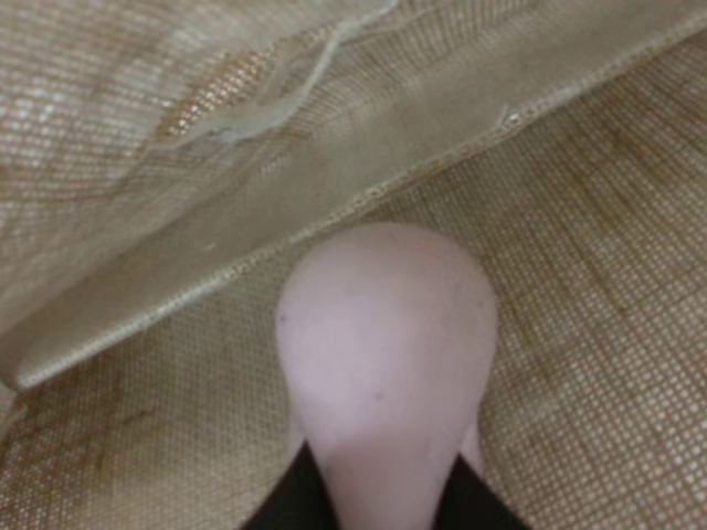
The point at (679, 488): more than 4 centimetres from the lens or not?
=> Yes.
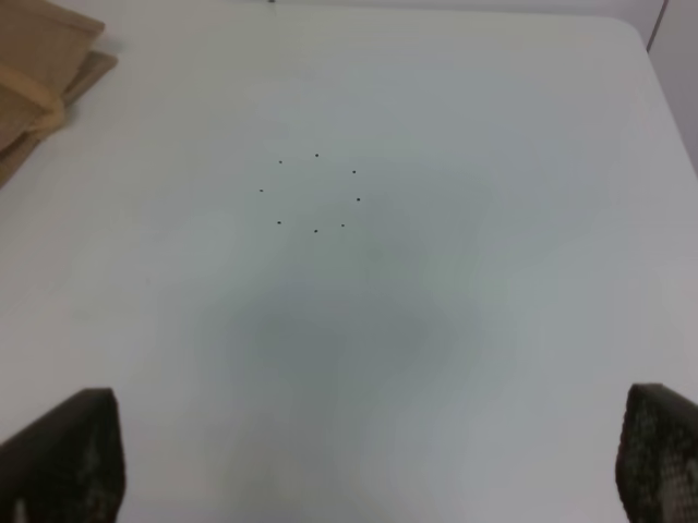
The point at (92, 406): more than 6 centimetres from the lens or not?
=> Yes.
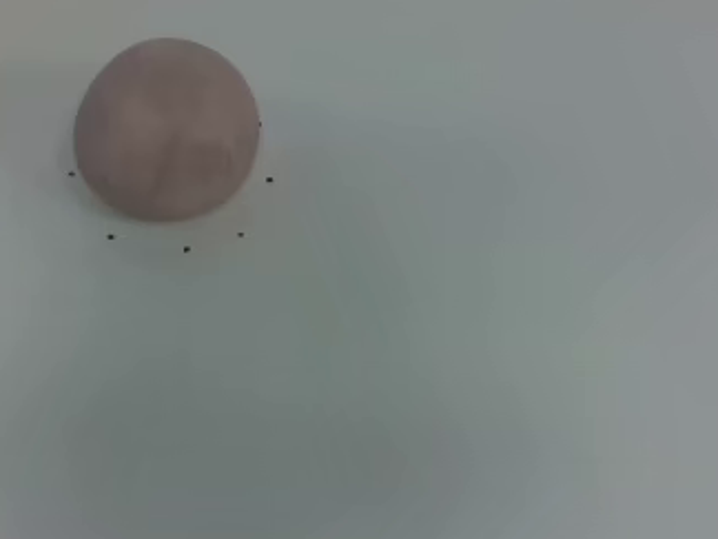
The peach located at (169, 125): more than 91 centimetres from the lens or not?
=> No.
